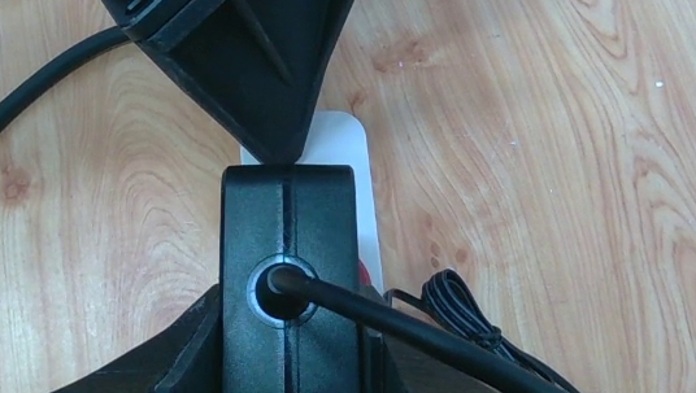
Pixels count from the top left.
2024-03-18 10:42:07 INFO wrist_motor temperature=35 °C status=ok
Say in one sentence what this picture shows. A black block with a cable coming out of it sits over a white, round-cornered object on a wood-grain surface, with other black parts and cables around it.
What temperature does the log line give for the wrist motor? The wrist motor temperature is 35 °C.
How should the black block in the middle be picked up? By its sides, without pulling the cable.
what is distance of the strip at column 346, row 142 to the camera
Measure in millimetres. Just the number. 202
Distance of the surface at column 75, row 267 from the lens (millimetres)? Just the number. 204
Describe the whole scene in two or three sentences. A light wood-grain surface fills the background, and a white object with rounded corners lies on it, mostly hidden by a black block with a thick cable. An angular black piece reaches in from the top, near another black cable at the left. A bundled thin black cord lies at the lower right.
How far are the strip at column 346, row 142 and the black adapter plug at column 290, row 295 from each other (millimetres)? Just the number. 97
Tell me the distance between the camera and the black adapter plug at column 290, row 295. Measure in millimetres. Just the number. 114
